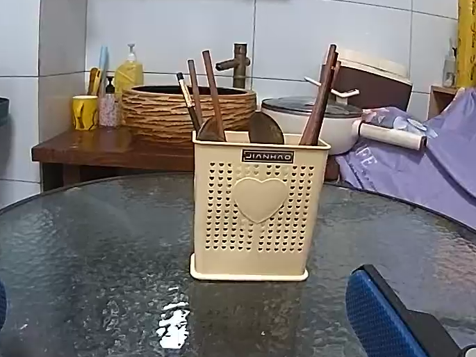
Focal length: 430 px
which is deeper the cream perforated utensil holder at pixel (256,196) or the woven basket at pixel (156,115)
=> Looks like the woven basket.
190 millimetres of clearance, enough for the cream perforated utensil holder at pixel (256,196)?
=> yes
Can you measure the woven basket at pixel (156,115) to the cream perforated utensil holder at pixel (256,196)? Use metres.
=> About 0.678 metres, straight-line.
